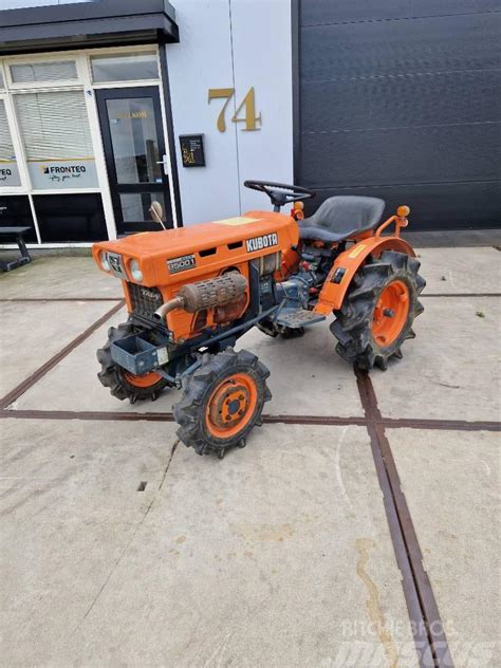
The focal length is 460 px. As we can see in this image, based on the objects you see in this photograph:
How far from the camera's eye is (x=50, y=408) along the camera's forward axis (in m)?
2.82

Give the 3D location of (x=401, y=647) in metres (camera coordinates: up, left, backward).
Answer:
(-0.96, -0.46, -1.41)

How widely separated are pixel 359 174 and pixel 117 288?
11.7 feet

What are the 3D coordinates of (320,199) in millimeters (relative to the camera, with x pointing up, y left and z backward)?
(1876, -979, -6414)

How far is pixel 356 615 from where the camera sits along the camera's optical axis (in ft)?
4.91

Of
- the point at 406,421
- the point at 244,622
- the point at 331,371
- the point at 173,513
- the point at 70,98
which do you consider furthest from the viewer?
the point at 70,98

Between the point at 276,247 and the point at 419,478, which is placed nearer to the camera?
the point at 419,478

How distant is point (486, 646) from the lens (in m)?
1.39

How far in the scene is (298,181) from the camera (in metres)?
6.22

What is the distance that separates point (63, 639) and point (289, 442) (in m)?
1.26

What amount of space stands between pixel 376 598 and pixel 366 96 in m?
6.07

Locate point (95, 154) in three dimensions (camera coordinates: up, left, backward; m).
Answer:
(2.51, 2.17, -6.45)

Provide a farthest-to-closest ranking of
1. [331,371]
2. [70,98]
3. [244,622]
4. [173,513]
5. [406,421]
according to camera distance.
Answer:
1. [70,98]
2. [331,371]
3. [406,421]
4. [173,513]
5. [244,622]

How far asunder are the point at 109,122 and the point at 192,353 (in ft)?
16.8

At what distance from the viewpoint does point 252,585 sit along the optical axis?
1.62 metres

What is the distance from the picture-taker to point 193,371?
229cm

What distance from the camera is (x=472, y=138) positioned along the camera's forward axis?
609 centimetres

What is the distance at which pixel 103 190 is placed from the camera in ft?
21.6

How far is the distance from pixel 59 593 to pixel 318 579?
921 mm

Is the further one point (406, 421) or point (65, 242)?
point (65, 242)

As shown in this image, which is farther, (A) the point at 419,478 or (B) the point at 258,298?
(B) the point at 258,298

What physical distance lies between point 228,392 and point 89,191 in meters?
5.49

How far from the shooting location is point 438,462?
2146mm
